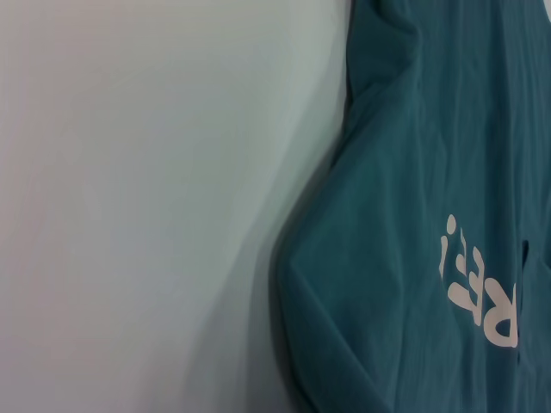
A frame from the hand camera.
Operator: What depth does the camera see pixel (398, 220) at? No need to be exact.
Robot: 263 mm
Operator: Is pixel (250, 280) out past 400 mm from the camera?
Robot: no
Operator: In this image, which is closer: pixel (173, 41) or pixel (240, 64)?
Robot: pixel (173, 41)
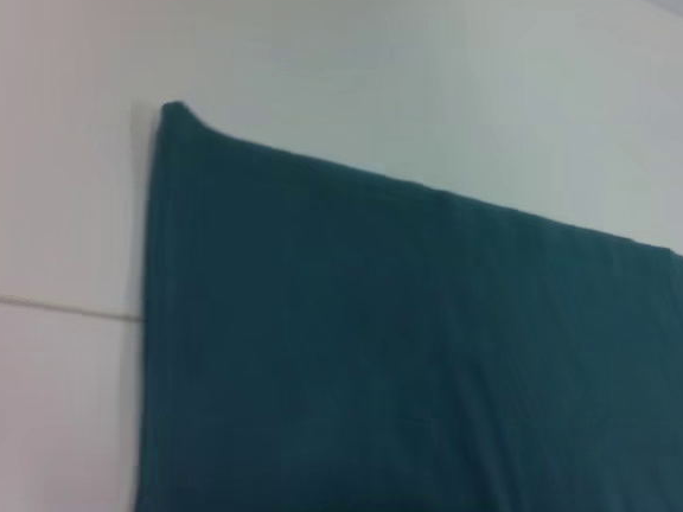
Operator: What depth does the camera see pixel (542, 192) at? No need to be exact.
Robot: 516 mm
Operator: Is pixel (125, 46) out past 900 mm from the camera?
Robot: no
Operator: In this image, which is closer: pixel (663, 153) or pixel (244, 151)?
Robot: pixel (244, 151)
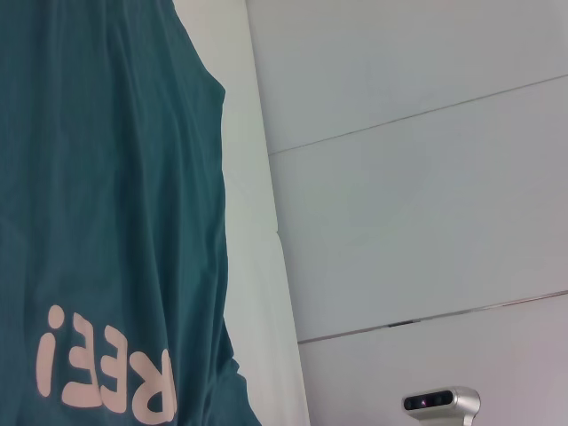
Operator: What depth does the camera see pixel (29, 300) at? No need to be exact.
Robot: 295 mm
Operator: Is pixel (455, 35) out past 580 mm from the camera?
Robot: yes
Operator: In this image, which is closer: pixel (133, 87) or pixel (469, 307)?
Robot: pixel (133, 87)
